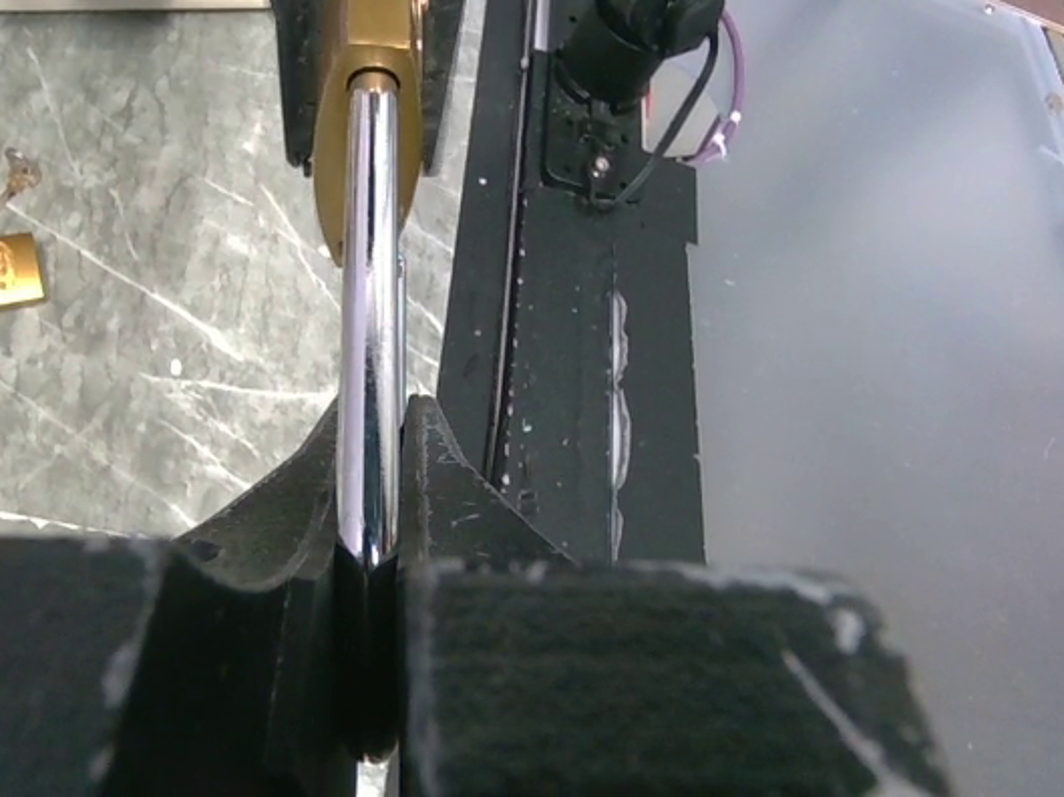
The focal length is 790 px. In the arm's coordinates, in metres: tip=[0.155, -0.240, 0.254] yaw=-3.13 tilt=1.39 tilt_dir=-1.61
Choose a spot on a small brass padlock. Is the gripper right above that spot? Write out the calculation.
Small brass padlock: pixel (7, 278)
Going straight down, the gripper lands at: (281, 604)
Gap right in the picture ≈ -0.146 m
Gap up in the picture ≈ 0.138 m
Picture right, in the arm's axes = (cos(yaw), sin(yaw)) = (cos(-3.13), sin(-3.13)) = (-1.000, -0.012)
Picture up, in the arm's axes = (-sin(yaw), cos(yaw)) = (0.012, -1.000)
Move = gap right × picture right + gap up × picture up = -0.146 × (-1.000, -0.012) + 0.138 × (0.012, -1.000) = (0.148, -0.136) m
Target = tip + move = (0.155, -0.240) + (0.148, -0.136) = (0.303, -0.376) m
Length of the move = √(0.148² + (-0.136)²) = 0.201 m
Lined up (within 0.02 m)? 0.201 ≥ 0.02, so no
